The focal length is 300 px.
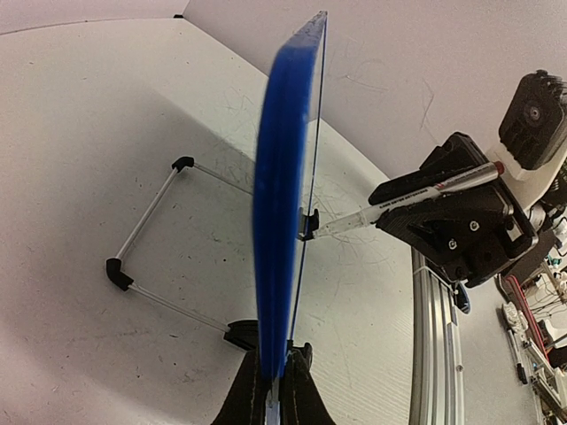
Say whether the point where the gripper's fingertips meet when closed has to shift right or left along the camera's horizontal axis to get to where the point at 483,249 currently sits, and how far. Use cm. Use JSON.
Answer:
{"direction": "right", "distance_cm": 13.7}

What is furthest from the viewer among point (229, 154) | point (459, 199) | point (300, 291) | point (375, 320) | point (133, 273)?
point (229, 154)

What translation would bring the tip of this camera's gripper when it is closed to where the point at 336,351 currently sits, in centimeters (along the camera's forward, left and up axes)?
(17.2, -5.8, -8.9)

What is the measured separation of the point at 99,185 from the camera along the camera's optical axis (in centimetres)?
23.1

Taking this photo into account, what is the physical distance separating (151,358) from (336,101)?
0.64 m

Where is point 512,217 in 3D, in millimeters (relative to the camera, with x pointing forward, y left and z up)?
(153, -152, -7)

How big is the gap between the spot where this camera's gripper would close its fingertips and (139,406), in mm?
122

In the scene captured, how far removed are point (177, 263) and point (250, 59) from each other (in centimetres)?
61.8

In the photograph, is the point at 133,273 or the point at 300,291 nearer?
the point at 133,273

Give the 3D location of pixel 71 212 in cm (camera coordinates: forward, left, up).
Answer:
(20.1, 16.1, -0.4)

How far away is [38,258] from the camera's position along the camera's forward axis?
163 mm

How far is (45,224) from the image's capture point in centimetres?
18.0

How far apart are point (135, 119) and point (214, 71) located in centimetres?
25.6

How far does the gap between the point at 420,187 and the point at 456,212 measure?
0.03 metres

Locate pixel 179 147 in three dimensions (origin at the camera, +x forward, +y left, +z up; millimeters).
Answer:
(323, 108, 67)

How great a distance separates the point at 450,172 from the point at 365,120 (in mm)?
547

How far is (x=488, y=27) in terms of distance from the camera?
0.46 metres

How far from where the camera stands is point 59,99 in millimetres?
258

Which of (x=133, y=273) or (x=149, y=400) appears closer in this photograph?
(x=149, y=400)

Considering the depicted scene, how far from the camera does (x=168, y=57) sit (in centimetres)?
45.1

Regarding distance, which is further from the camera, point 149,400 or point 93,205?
point 93,205

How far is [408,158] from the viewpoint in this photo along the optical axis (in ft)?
2.23

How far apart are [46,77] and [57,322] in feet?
0.94

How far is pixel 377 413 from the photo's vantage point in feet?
0.79

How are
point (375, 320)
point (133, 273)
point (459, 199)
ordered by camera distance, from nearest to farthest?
1. point (459, 199)
2. point (133, 273)
3. point (375, 320)

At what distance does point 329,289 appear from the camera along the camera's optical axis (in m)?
0.32

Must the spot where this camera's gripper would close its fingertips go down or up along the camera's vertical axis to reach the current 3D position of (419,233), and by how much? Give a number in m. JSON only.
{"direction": "up", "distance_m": 0.036}
